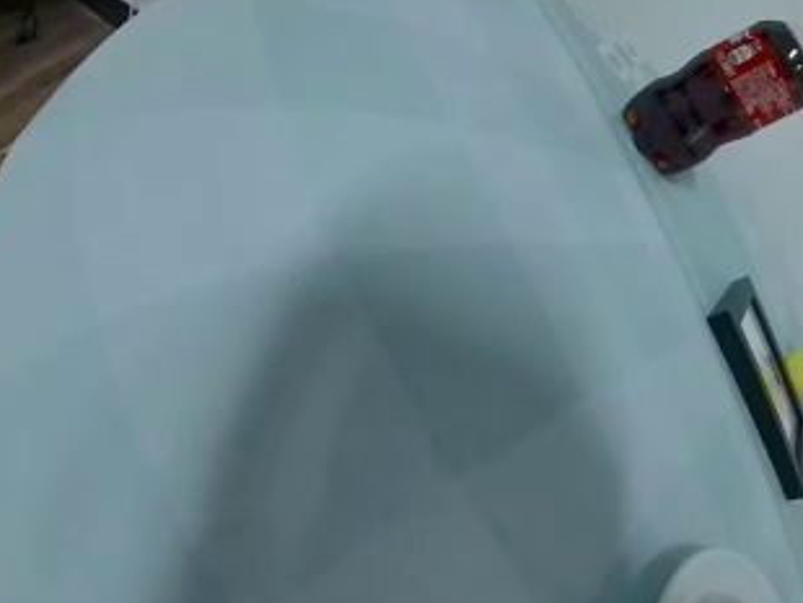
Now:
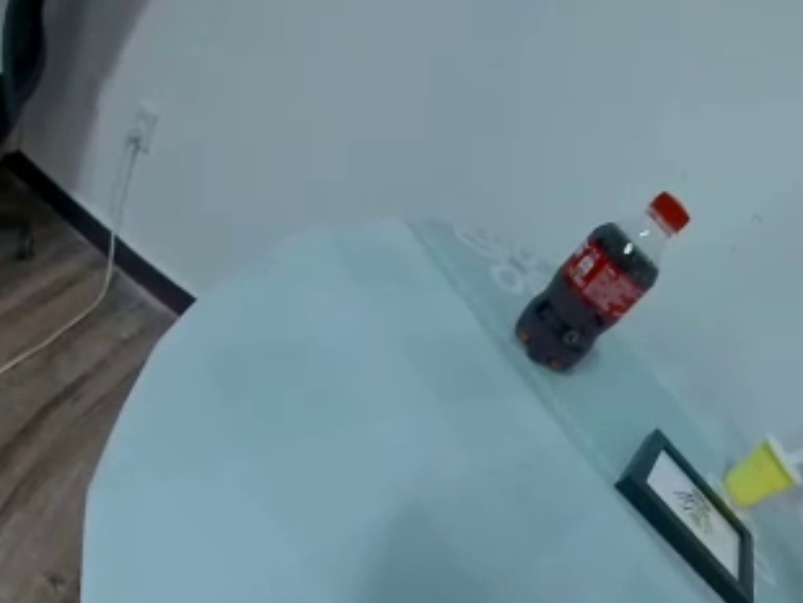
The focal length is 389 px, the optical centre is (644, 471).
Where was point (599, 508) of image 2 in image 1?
[691, 338]
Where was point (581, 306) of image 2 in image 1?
[719, 102]
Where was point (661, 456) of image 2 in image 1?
[750, 307]
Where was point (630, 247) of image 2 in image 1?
[797, 53]
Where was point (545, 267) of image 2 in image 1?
[654, 67]
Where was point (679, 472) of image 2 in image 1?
[761, 331]
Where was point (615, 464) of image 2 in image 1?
[707, 296]
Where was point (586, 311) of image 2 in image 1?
[721, 111]
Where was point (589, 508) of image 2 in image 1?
[682, 334]
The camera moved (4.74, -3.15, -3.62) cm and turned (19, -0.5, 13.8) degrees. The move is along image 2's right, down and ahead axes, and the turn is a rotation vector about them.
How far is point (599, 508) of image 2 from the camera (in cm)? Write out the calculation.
Same point in image 1: (691, 338)
Lens distortion: small
Corrected for the turn = (691, 338) rotated by (-19, 0.5, -13.8) degrees = (675, 463)
Shift in x = 675 - 599 = 76 px
Pixels from centre = 675 - 644 = 31 px
Depth = (focal length * move right - pixels from centre * move ahead) / shift = (389 * 4.74 - 31 * (-3.62)) / 76 = (1843.86 - (-112.22)) / 76 = 1956.08 / 76 = 25.7 cm
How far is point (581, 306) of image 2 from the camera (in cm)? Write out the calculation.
Same point in image 1: (719, 102)
Lens distortion: too large to triangulate
Estimated depth: about 27.5 cm
